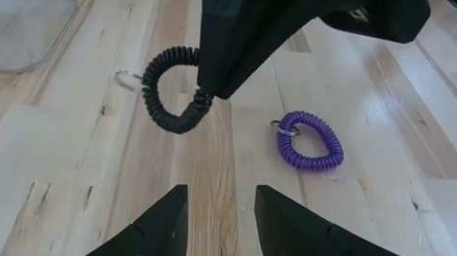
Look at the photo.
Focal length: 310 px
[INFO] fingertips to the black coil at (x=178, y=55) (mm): left by 20; up by 46; forward by 69
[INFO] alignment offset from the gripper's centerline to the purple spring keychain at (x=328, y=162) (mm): right by 82; down by 28
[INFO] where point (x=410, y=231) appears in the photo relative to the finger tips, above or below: below
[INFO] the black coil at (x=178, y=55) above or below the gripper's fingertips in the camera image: above
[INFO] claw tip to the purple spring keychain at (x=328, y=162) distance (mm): 133
